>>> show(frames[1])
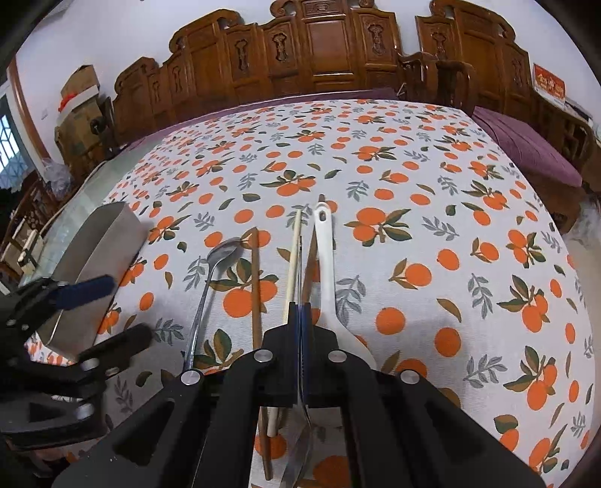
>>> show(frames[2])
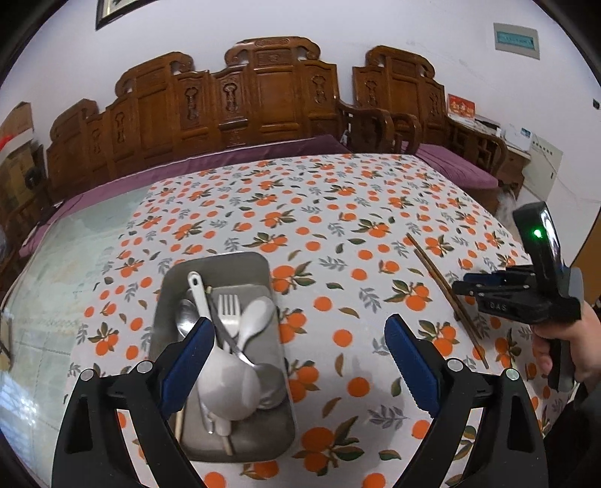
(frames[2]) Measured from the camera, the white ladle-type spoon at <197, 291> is 9.7 inches away.
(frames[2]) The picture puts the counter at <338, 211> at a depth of 16.2 inches.
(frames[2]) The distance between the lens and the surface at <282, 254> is 12.9 inches.
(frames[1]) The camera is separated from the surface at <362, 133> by 12.8 inches.
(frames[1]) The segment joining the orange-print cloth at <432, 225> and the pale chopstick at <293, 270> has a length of 5.2 inches.
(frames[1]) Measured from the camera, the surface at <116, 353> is 3.4 inches away.
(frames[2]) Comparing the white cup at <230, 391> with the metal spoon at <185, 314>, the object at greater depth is the metal spoon.
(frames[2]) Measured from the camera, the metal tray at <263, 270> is 10.2 inches away.
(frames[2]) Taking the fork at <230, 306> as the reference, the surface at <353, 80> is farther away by 31.7 inches.
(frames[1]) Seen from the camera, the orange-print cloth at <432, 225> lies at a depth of 7.4 inches.
